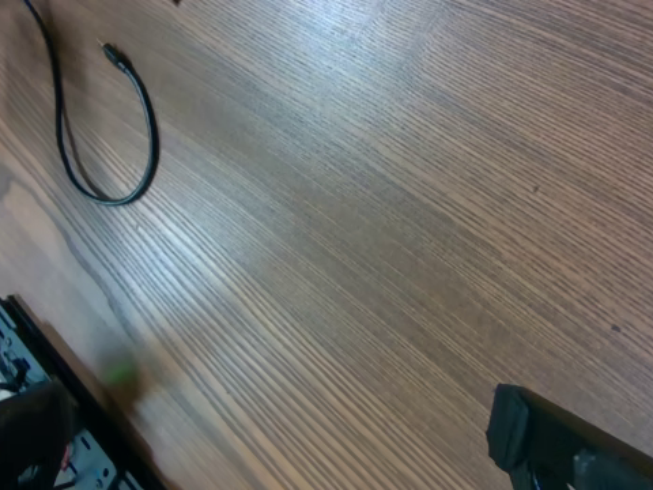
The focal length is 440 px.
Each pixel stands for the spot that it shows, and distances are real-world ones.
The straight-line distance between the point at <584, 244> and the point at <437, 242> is 3.0 in.
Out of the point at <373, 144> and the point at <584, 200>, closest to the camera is the point at <584, 200>.
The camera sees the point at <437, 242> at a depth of 11.0 in.
